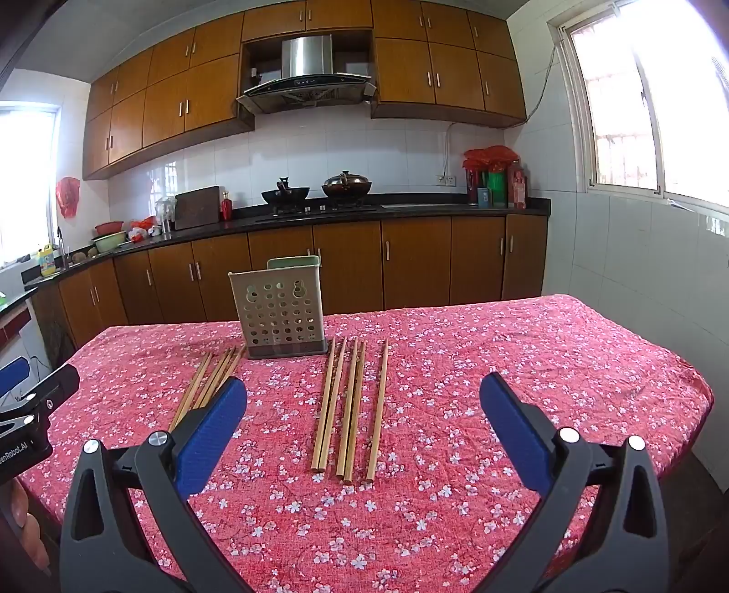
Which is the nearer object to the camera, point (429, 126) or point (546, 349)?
point (546, 349)

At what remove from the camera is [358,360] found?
40.8 cm

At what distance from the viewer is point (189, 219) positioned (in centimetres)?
185.9

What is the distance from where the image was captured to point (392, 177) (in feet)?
6.517

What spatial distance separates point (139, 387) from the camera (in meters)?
0.319

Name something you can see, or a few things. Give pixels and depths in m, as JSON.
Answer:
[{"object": "pale green perforated utensil holder", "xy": [279, 309], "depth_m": 0.399}, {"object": "red floral cloth", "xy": [524, 365], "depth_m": 0.358}]

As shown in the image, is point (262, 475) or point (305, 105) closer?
point (262, 475)

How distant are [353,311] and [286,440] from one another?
143.4cm

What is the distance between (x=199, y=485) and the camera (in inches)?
2.38

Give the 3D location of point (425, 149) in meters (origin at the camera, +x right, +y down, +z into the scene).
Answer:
(0.472, -1.132, 1.932)

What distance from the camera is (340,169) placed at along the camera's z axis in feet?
6.354

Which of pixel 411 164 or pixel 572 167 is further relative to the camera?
pixel 411 164

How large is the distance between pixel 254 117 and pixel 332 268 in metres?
1.386

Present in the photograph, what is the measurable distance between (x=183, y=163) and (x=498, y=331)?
8.074 feet

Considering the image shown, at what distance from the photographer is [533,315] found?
1.695ft

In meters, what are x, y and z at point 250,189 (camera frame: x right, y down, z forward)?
(-0.869, -0.813, 1.919)

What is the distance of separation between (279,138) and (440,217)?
133.5 cm

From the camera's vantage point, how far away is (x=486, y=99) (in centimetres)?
148.2
